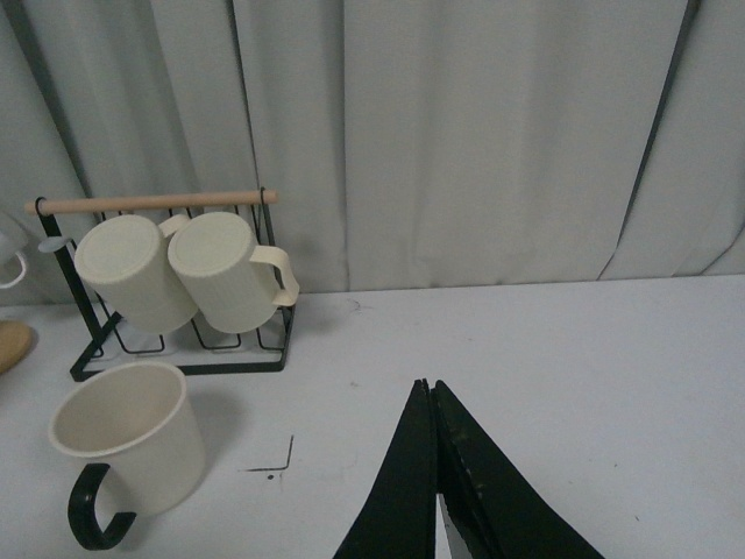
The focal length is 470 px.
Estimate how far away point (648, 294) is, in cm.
60.3
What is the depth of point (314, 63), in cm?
43.5
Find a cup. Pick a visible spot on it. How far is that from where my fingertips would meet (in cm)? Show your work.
Where the fingertips would meet: pixel (409, 389), depth ~ 10.0 cm
Cup: pixel (128, 424), depth ~ 38.4 cm
Ahead = object depth - fingertip depth = 38.4 - 10.0 = 28.4 cm
Right of the fingertips ~ -21.2 cm
Down from the fingertips ~ 9.4 cm
Distance = sqrt(ahead**2 + right**2 + down**2) = sqrt(28.4**2 + (-21.2)**2 + 9.4**2) = 36.7 cm
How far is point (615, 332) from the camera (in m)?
0.538
